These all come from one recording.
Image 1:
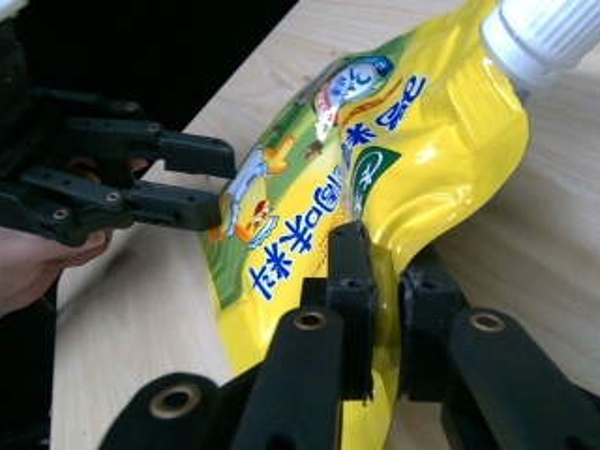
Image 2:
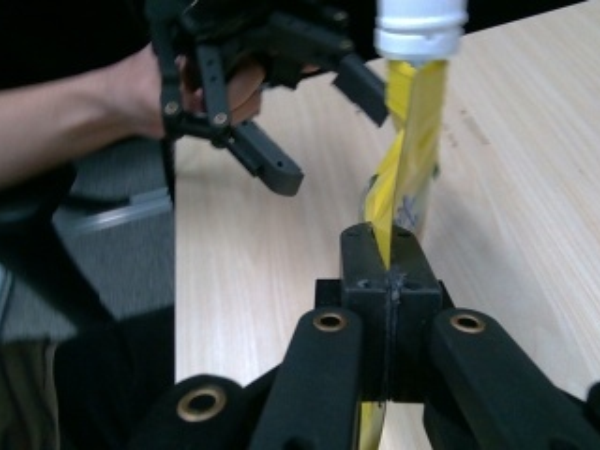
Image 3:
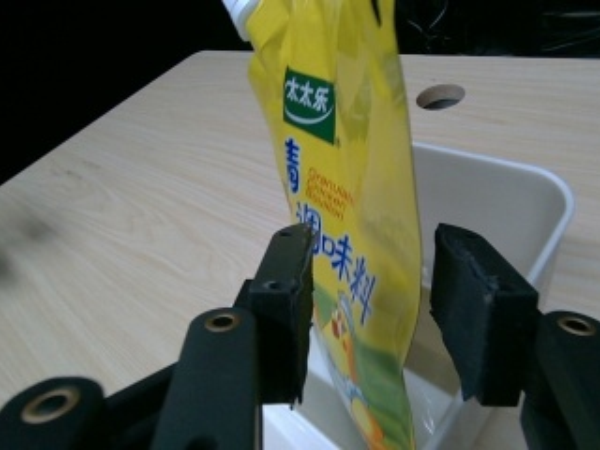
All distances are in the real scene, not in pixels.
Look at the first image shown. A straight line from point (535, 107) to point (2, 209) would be 23.3 cm long.
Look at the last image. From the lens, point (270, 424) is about 23.6 cm away.
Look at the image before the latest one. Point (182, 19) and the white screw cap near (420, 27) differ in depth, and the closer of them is the white screw cap near (420, 27).
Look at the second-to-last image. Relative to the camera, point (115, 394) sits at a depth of 38.7 cm.
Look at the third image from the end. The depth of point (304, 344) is 6.4 cm.
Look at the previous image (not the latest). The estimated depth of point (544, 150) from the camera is 33.2 cm.
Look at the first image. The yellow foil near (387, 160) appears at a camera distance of 9.7 cm.
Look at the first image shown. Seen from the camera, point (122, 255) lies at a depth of 31.9 cm.
